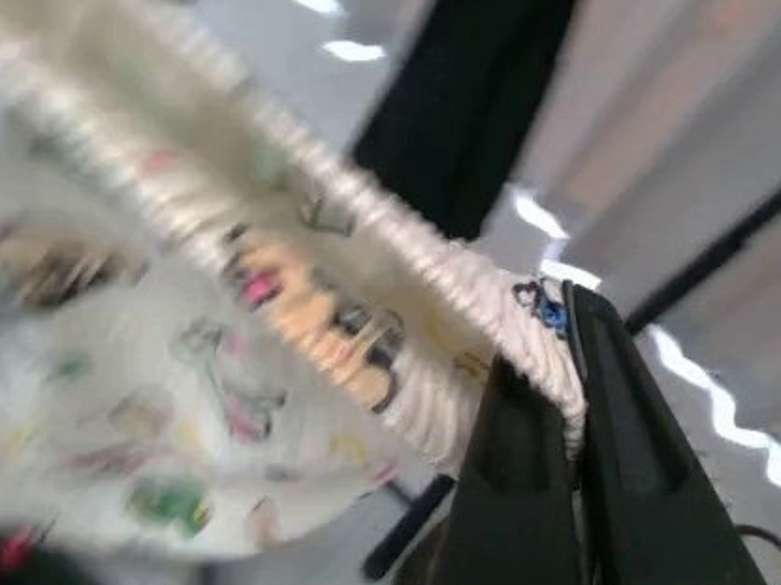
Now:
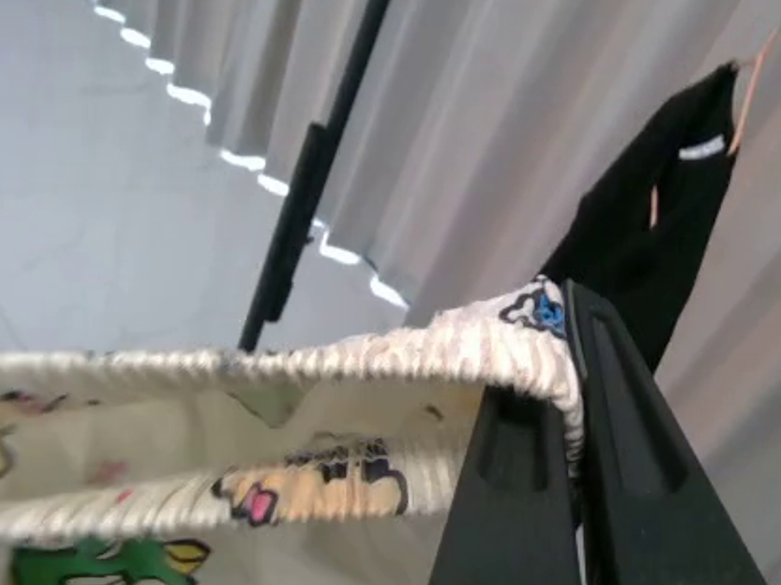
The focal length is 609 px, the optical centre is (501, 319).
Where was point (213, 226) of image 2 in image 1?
out of view
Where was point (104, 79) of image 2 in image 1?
out of view
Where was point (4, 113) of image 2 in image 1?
out of view
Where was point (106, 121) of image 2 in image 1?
out of view
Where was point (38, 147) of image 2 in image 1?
out of view
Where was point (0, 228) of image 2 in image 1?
out of view
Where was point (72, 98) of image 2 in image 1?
out of view
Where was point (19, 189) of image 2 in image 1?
out of view
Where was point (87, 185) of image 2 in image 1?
out of view
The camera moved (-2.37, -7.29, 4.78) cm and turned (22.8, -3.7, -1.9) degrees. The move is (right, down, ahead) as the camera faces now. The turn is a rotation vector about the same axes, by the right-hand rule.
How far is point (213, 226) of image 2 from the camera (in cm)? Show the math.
In image 1: out of view, so can't triangulate
Estimated depth ≈ 155.8 cm
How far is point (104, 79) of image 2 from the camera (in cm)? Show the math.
In image 1: out of view, so can't triangulate
Estimated depth ≈ 181.3 cm
